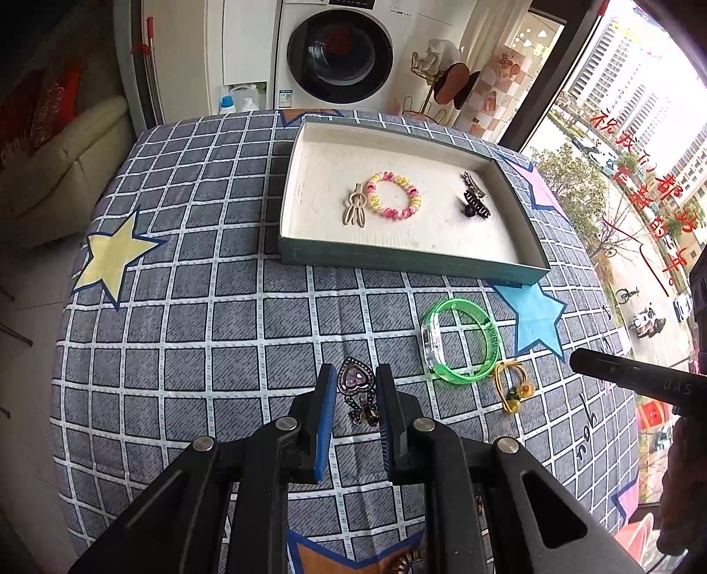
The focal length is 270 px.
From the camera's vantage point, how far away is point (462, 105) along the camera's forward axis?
0.999m

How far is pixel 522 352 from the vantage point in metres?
0.233

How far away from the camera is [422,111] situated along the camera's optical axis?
1215mm

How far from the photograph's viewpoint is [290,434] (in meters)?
0.067

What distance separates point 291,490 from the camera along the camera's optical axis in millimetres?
146

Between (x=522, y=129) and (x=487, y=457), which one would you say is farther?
(x=522, y=129)

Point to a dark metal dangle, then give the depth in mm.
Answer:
(356, 382), 120 mm

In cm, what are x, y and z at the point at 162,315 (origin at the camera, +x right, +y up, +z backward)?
(-16.1, -2.2, -18.8)

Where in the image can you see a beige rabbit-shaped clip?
(355, 211)

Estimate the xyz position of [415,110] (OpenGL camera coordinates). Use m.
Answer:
(0.335, 0.973, -1.247)

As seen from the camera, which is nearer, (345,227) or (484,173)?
(345,227)

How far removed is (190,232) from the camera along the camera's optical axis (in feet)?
0.762

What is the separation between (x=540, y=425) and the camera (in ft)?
0.641

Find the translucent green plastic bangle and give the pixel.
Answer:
[460, 340]

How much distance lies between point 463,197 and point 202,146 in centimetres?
35.9

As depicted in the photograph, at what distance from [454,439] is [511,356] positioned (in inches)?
8.19

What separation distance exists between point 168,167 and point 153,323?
0.720ft

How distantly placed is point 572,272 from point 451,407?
30.2 centimetres

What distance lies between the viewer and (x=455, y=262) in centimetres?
23.4

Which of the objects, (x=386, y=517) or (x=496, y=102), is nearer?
(x=386, y=517)
